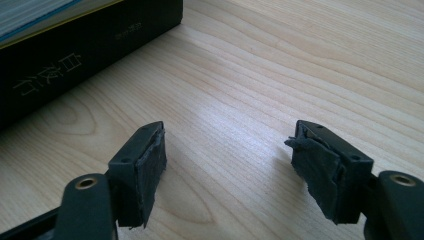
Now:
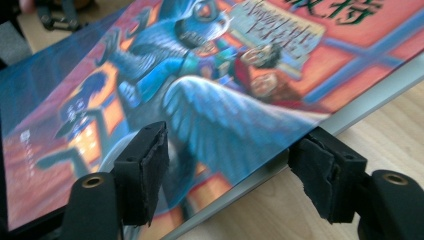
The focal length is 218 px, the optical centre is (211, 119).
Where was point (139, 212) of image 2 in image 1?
on the gripper
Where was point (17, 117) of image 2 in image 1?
out of view
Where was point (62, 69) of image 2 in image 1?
out of view
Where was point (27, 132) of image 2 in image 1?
out of view
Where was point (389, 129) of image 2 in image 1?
[231, 35]
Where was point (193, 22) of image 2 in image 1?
out of view
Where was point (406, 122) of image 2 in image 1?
[247, 27]
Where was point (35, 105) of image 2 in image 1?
out of view
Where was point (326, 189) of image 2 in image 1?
on the gripper
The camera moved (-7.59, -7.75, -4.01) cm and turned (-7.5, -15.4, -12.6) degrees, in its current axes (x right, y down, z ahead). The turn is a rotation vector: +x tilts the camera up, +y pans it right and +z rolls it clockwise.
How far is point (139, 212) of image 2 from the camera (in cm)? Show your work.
Match in image 1: it moves with the camera, so can't triangulate
Depth by eye ≈ 6.9 cm
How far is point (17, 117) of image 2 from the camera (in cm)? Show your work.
Match in image 1: out of view, so can't triangulate
Depth by eye ≈ 12.6 cm
